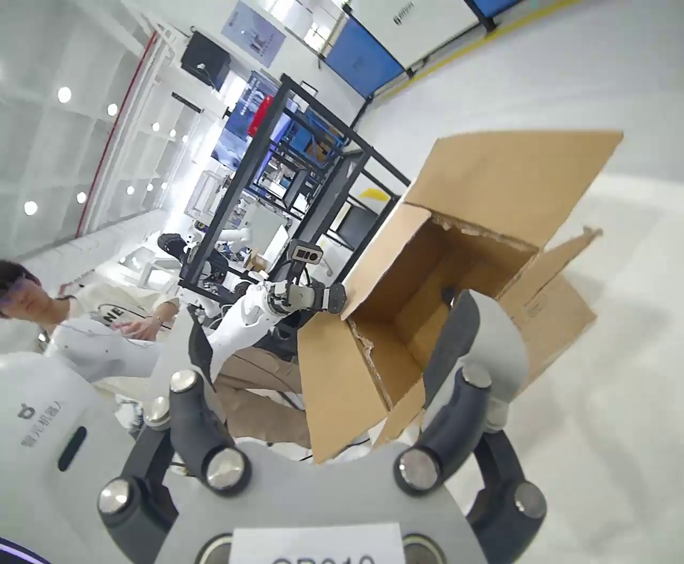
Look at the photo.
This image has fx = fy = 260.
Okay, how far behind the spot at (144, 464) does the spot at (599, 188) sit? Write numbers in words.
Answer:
Twenty-eight centimetres.
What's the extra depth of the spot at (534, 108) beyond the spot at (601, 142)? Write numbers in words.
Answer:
One hundred nine centimetres.
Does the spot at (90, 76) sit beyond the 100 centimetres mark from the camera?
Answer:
Yep.
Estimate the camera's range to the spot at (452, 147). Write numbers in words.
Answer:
Forty-one centimetres.
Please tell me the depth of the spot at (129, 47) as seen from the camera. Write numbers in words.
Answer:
Three hundred thirty-four centimetres.
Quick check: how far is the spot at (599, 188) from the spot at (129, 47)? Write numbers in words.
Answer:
Five hundred sixty centimetres.
